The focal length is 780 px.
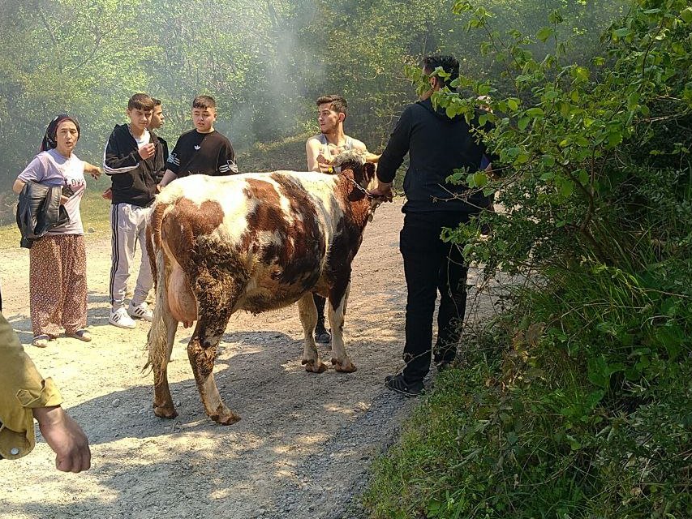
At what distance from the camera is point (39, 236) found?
760 cm

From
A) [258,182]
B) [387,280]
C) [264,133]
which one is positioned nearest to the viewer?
[258,182]

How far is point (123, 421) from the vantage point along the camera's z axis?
231 inches

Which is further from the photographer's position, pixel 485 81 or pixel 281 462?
pixel 281 462

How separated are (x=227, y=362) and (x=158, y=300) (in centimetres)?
169

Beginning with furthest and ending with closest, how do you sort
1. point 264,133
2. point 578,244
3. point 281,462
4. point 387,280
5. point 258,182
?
point 264,133 → point 387,280 → point 258,182 → point 281,462 → point 578,244

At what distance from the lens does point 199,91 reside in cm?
3495

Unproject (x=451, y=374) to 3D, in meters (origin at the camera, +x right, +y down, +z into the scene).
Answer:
(0.68, 0.74, 5.03)

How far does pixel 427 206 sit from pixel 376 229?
8344 mm

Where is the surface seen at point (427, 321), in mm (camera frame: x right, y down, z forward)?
(597, 458, 5754)

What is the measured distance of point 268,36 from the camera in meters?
32.0

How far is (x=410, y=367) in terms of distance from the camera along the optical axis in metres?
5.74

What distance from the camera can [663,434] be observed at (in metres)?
2.57

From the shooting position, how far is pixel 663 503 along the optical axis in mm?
2618

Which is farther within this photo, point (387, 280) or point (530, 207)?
point (387, 280)

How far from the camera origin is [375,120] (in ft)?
79.0

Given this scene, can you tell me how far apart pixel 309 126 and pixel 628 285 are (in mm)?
23724

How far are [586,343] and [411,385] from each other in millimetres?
2407

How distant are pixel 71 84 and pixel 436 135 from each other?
92.8 feet

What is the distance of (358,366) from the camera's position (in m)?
6.76

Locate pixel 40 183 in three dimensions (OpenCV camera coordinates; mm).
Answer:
(-3011, -748, 7584)

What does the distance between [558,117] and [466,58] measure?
2111cm
